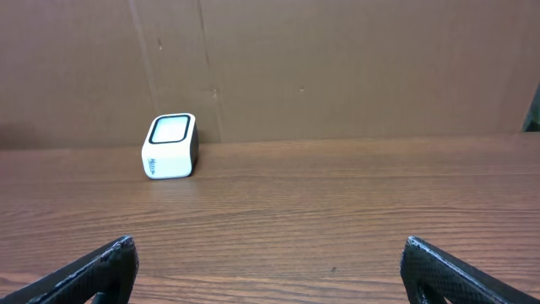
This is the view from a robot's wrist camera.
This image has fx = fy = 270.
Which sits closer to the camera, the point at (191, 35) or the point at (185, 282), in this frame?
the point at (185, 282)
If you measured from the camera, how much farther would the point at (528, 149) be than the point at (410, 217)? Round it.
15 centimeters
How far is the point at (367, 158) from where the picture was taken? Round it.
53 centimeters
